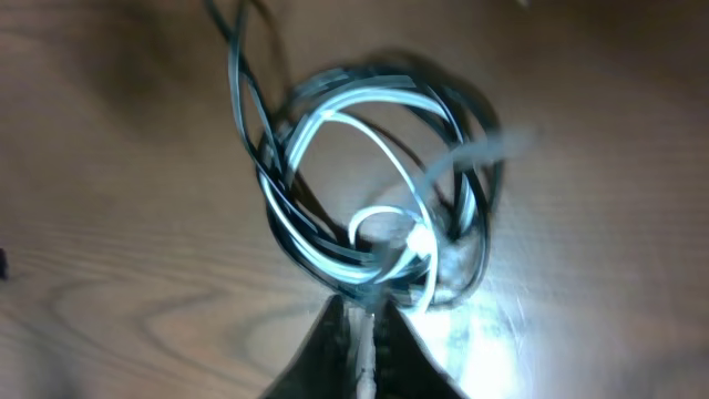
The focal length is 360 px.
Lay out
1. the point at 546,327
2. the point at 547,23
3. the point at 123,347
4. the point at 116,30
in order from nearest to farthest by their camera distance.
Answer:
the point at 547,23 → the point at 546,327 → the point at 116,30 → the point at 123,347

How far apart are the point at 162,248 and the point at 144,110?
98mm

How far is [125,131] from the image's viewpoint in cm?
24.5

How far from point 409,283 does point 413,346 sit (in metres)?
0.133

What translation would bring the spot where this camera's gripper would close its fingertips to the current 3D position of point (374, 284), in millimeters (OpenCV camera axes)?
(14, 14, 108)

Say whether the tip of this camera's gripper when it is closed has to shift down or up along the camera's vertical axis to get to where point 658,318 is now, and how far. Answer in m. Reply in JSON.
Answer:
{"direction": "down", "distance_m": 0.020}

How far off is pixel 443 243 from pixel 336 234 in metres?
0.060

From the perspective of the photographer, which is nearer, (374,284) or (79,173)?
(374,284)

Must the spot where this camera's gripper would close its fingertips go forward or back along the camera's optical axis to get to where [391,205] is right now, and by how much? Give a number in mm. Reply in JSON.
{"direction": "forward", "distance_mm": 98}

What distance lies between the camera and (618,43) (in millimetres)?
144

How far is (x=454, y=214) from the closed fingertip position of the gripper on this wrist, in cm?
10.5

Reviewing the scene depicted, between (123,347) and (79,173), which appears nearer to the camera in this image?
(79,173)

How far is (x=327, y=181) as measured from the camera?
202 mm

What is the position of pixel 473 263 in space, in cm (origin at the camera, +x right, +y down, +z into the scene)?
(6.3, 3.4, 18.5)

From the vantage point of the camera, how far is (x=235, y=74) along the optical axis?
0.206m

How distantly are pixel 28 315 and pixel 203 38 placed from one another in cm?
33.5

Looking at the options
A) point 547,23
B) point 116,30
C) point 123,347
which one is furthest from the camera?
point 123,347

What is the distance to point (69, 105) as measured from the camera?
25.7 centimetres

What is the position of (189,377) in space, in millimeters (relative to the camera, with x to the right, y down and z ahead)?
(-128, 143, 284)

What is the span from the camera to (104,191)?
0.874ft

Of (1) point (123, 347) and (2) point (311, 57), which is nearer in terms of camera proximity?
(2) point (311, 57)

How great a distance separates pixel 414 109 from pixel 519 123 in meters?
0.048

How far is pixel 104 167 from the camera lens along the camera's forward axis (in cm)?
26.0

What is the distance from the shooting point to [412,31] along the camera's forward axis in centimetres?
16.9

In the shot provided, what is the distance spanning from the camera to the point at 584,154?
15.7 centimetres

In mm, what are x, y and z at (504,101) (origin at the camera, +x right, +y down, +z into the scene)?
(70, -44, 163)

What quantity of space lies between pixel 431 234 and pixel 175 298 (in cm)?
19.9
